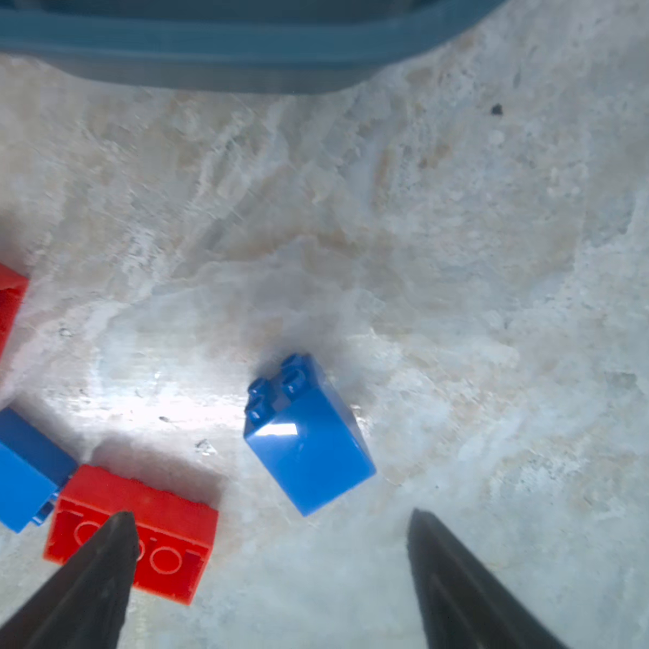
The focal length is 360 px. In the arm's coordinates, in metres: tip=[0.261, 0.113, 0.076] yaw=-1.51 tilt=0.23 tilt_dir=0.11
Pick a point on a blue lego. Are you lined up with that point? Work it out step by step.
Blue lego: pixel (305, 438)
Going straight down, the gripper lands at: (270, 452)
Offset right in the image: about 0.011 m
Offset up in the image: about 0.005 m
Image right, in the arm's axes = (cos(yaw), sin(yaw)) = (cos(-1.51), sin(-1.51)) = (0.061, -0.998)
Image up, in the arm's axes = (-sin(yaw), cos(yaw)) = (0.998, 0.061)
Move = offset right * image right + offset up * image up = 0.011 * (0.061, -0.998) + 0.005 * (0.998, 0.061) = (0.006, -0.011) m
Goal = tip + move = (0.261, 0.113) + (0.006, -0.011) = (0.267, 0.102) m
Distance to move = sqrt(0.006^2 + (-0.011)^2) = 0.013 m
Lined up (within 0.02 m)? 0.013 < 0.02, so yes
